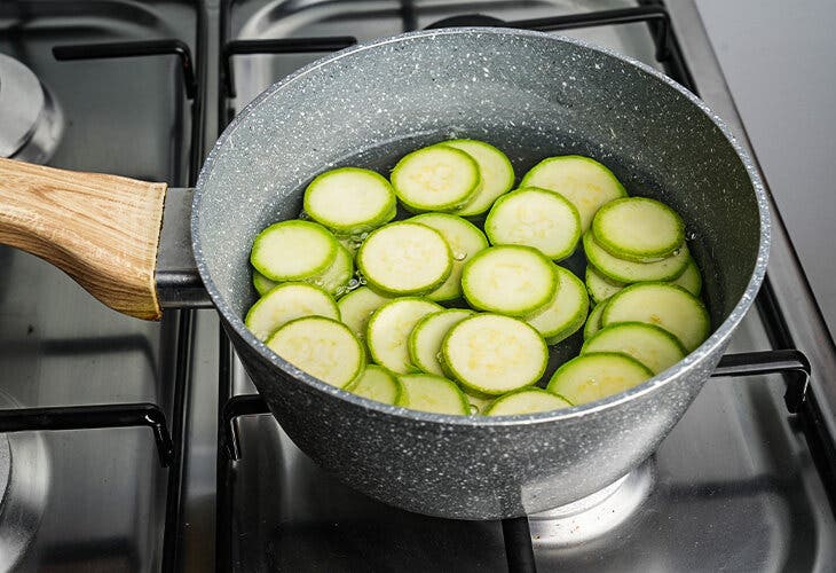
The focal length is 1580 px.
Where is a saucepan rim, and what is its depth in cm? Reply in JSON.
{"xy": [489, 422], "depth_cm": 50.4}
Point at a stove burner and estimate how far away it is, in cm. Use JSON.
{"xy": [592, 511], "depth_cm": 61.3}
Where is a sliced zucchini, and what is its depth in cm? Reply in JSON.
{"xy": [597, 376], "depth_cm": 59.9}
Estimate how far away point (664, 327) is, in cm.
62.2
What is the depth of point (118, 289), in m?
0.581
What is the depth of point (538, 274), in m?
0.632
